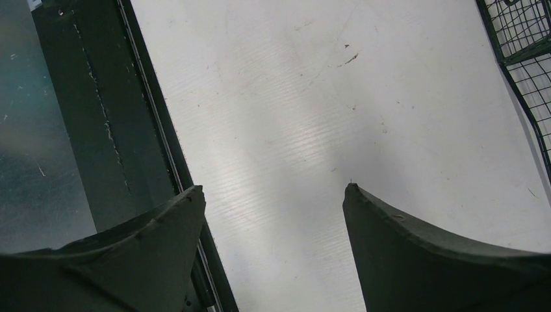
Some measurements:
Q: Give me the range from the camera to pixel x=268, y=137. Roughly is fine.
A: about 0.34 m
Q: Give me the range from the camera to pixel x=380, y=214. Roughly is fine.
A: about 0.10 m
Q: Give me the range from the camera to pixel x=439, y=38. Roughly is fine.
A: about 0.30 m
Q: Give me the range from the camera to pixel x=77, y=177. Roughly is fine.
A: about 0.39 m
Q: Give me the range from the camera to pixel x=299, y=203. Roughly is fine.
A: about 0.33 m
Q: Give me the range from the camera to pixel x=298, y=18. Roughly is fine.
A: about 0.33 m
